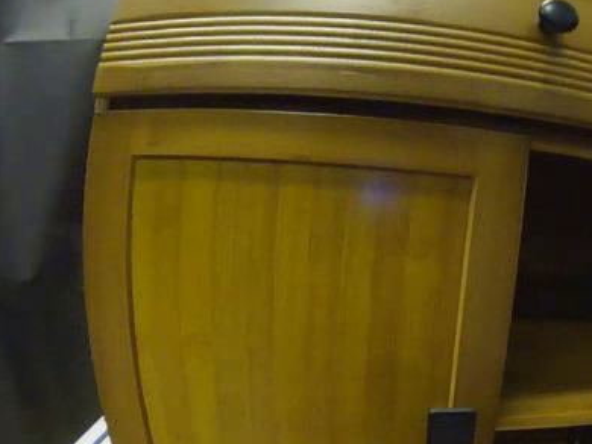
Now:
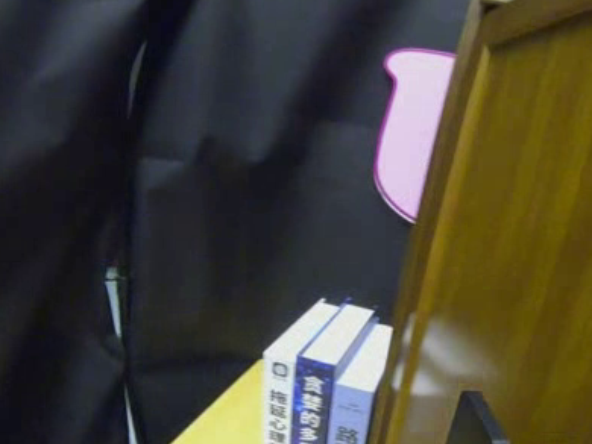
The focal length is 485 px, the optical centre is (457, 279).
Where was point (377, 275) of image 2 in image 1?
hidden
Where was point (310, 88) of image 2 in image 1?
[58, 190]
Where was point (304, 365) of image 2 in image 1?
out of view
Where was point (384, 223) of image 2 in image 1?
hidden
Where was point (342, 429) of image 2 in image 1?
out of view
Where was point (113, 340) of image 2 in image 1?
out of view
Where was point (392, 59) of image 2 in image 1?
hidden
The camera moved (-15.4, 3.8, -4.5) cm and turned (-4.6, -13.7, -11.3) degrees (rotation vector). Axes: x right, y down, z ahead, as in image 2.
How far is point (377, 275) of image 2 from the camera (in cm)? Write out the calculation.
Match in image 1: hidden, so can't triangulate
Depth ≈ 71.1 cm
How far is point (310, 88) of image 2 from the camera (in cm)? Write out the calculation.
Match in image 1: (58, 190)
Lens distortion: too large to triangulate
Depth ≈ 59.5 cm
